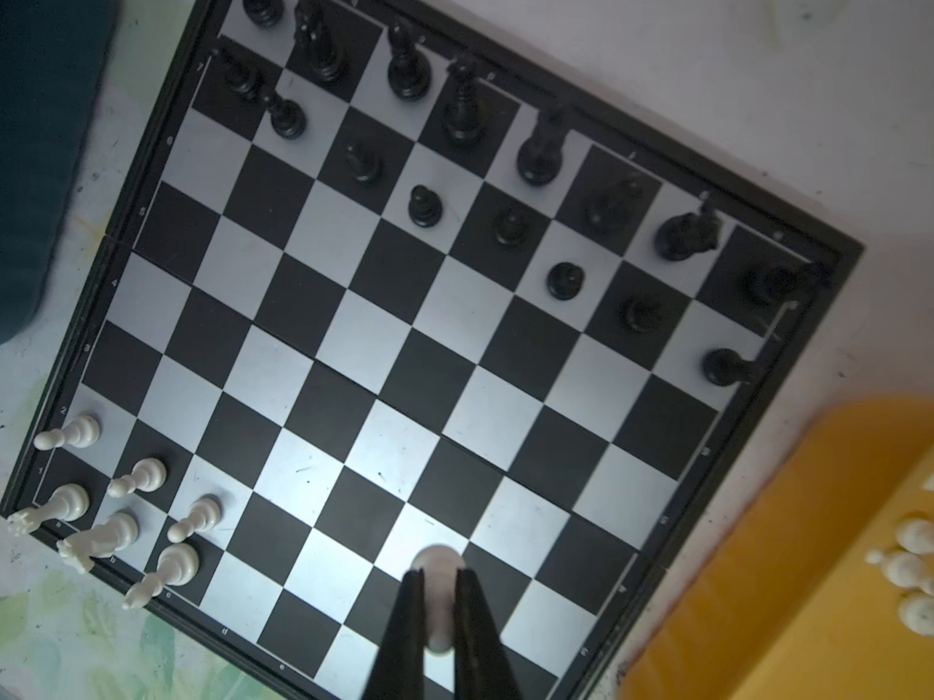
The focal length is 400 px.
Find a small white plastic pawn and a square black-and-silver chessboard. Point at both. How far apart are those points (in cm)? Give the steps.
Small white plastic pawn: pixel (78, 433), depth: about 20.2 cm
Square black-and-silver chessboard: pixel (349, 366), depth: about 19.5 cm
Gap across the image: about 14.2 cm
Depth gap = 20.2 - 19.5 = 0.7 cm
Straight-line distance = sqrt(gap across the image^2 + depth gap^2) = sqrt(14.2^2 + 0.7^2) = 14.2 cm
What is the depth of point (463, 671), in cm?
6.5
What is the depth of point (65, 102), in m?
0.20
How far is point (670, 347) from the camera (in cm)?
18.1
